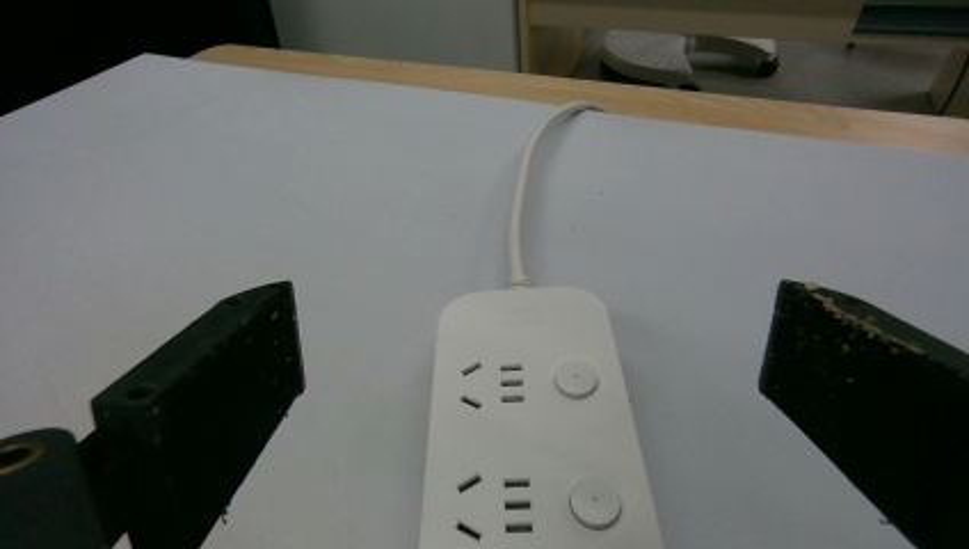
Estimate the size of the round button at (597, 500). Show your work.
Physical size ≈ 1.3 cm
Opposite edges: (578, 519), (611, 487)
Size in the image = √((611 − 578)² + (519 − 487)²) = 46 px
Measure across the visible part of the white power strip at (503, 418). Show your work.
Physical size ≈ 6.5 cm
Opposite edges: (430, 418), (631, 418)
Size in the image = 631 − 430 = 201 px
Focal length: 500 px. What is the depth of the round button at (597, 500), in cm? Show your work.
Distance = focal length × physical size ÷ size in the image = 500 × 1.3 ÷ 46 = 14.1 cm
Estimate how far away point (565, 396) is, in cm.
16.7
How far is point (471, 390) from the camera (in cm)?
17.2
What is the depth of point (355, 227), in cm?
29.8
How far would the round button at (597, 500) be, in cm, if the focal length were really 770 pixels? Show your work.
Distance = focal length × physical size ÷ size in the image = 770 × 1.3 ÷ 46 = 21.8 cm
